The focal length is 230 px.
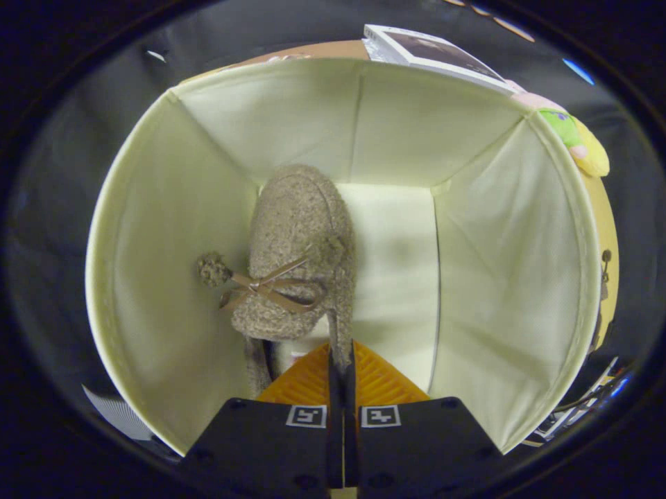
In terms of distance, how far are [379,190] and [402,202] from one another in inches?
1.08

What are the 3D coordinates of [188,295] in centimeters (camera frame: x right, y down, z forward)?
(-8.3, 2.9, 10.8)

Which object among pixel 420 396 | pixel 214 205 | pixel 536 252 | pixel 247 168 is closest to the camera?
pixel 420 396

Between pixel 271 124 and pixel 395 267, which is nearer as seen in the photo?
pixel 271 124

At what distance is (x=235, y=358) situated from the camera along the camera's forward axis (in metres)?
0.146

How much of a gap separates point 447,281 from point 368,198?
0.401 feet

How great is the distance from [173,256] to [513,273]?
201 millimetres

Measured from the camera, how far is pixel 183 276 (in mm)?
107

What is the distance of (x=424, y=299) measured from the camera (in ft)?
0.685

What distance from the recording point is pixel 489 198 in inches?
5.20

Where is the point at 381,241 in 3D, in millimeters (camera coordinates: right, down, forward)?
(48, -9, 219)

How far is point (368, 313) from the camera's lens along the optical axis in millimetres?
211

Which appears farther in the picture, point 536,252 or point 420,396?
point 536,252

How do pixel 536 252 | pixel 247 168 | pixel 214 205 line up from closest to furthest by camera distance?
1. pixel 536 252
2. pixel 214 205
3. pixel 247 168

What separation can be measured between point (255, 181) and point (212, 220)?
81mm

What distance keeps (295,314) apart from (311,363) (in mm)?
33

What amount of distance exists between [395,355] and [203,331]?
181 mm

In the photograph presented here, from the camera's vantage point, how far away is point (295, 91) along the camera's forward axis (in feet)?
0.295

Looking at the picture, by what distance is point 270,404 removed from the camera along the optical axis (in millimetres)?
63

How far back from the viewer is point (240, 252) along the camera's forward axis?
0.176m

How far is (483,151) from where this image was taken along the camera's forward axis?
12.7 cm

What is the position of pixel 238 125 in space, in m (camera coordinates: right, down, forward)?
(-0.061, -0.091, 0.115)
